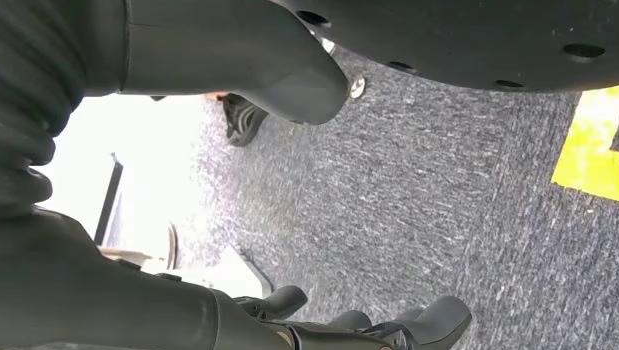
(1) Of the spot at pixel x=237, y=284 and the spot at pixel x=511, y=209, which has the smaller depth?
Solution: the spot at pixel x=511, y=209
(2) Of the spot at pixel x=197, y=163 and the spot at pixel x=504, y=200, which has the smaller depth?
Solution: the spot at pixel x=504, y=200
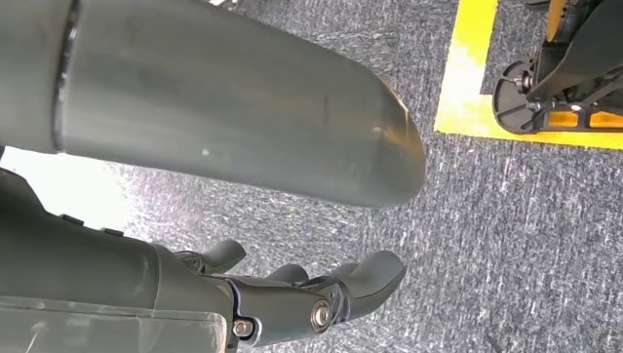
(3) Of the spot at pixel x=592, y=302 and the spot at pixel x=474, y=165, which has the smaller depth?
Solution: the spot at pixel x=592, y=302
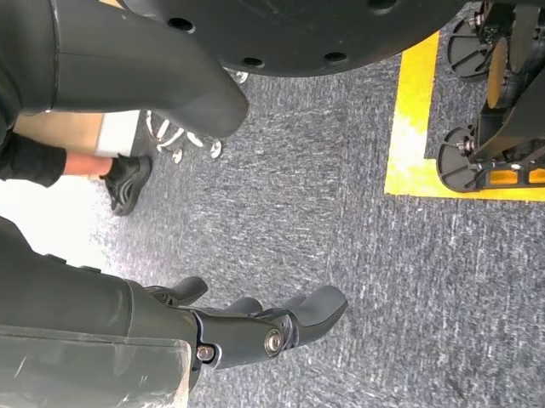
(4) Of the spot at pixel x=485, y=262 and the spot at pixel x=509, y=45, which has the smaller depth?
Solution: the spot at pixel x=509, y=45
